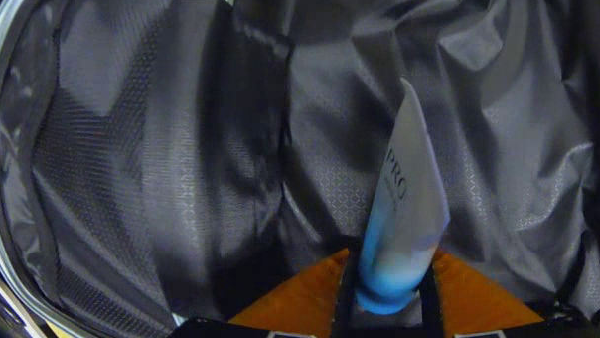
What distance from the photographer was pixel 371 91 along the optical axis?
0.517 ft

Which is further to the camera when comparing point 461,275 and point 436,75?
point 436,75

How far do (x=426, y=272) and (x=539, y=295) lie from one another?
0.359 ft

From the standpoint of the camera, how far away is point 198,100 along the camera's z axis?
0.11m

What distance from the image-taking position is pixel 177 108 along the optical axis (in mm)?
110

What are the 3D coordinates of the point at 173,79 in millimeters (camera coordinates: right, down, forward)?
(-50, -35, 110)

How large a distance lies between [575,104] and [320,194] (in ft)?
0.55

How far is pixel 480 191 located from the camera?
151mm

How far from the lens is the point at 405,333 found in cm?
15.3

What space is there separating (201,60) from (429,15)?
134 millimetres

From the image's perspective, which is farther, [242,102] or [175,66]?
[242,102]

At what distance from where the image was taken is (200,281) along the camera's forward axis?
0.368 feet

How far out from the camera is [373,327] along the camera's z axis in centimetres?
15.7

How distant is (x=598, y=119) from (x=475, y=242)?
0.11m

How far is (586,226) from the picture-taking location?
0.13 m

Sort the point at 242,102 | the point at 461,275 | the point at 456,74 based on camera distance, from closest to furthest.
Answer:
the point at 461,275 → the point at 242,102 → the point at 456,74

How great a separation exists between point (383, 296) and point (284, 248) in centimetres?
5.8

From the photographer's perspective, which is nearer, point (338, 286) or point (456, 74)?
point (338, 286)

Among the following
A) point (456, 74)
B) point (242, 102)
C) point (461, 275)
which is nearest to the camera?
point (461, 275)

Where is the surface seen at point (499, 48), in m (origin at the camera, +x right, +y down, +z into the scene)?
(0.116, -0.081, 0.146)

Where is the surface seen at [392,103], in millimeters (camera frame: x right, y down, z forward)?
(48, -38, 155)

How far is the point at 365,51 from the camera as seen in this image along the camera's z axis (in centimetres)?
15.9
